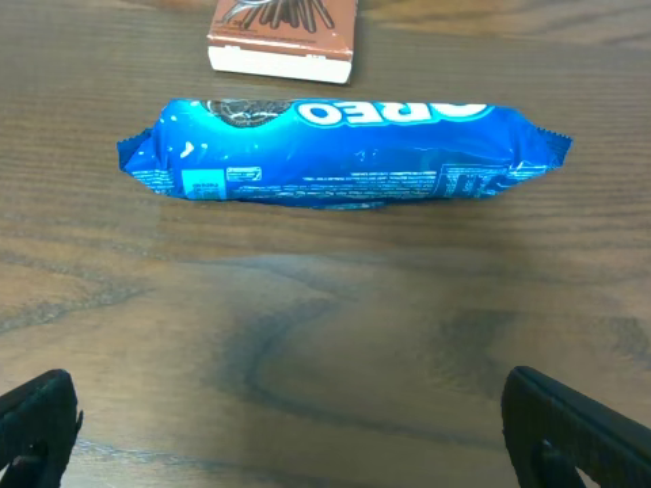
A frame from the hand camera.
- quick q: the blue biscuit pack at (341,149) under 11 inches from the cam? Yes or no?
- Yes
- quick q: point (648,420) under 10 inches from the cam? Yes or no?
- Yes
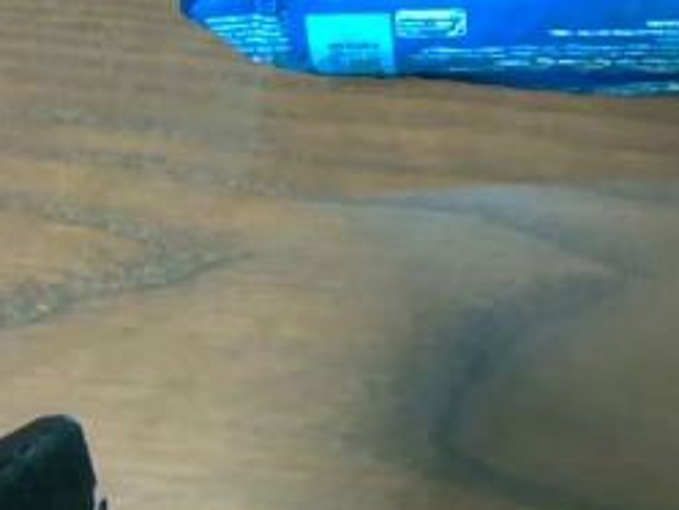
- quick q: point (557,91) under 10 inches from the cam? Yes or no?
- Yes
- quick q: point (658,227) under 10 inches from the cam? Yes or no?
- Yes
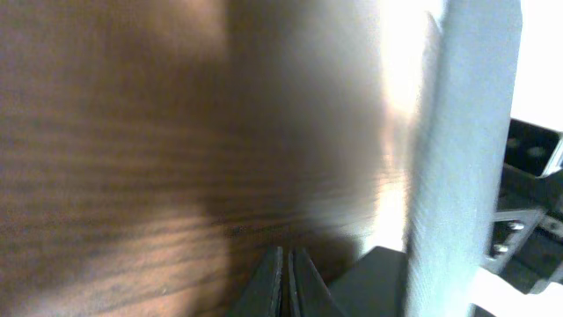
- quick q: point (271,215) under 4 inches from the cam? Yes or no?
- No
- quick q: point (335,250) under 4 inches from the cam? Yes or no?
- No
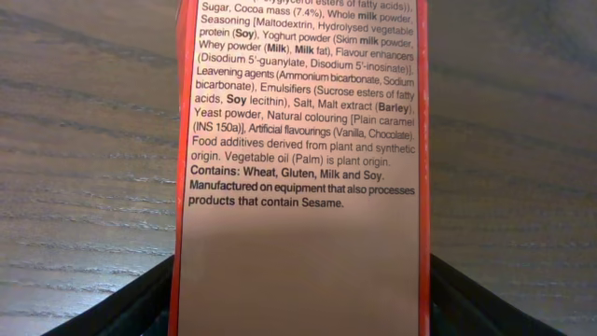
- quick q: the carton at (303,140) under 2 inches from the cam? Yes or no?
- No
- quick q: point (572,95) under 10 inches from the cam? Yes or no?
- Yes
